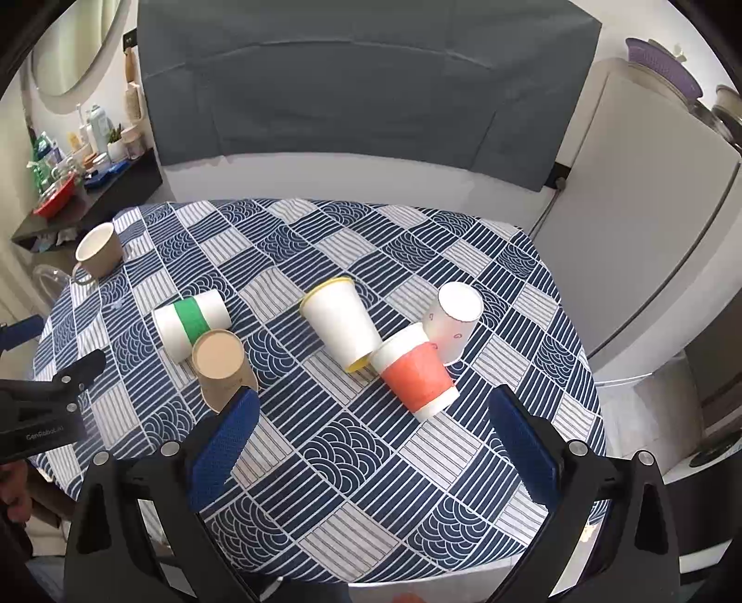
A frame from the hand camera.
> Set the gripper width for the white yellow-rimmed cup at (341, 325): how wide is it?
In reality, the white yellow-rimmed cup at (341, 325) is 6 centimetres wide.
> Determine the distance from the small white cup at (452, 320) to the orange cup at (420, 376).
The vector from the small white cup at (452, 320) to the orange cup at (420, 376) has a length of 7 centimetres.
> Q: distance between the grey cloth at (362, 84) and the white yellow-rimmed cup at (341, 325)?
A string stretched from the grey cloth to the white yellow-rimmed cup at (341, 325) would measure 55 centimetres.
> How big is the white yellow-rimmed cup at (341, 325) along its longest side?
A ruler laid along the white yellow-rimmed cup at (341, 325) would read about 9 centimetres.
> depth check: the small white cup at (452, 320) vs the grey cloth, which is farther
Out of the small white cup at (452, 320) and the grey cloth, the one further from the camera is the grey cloth.
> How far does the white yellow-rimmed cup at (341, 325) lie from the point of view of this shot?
The distance from the camera to the white yellow-rimmed cup at (341, 325) is 30 centimetres.
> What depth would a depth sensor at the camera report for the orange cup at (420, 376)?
As far as I can tell, the orange cup at (420, 376) is 27 centimetres from the camera.
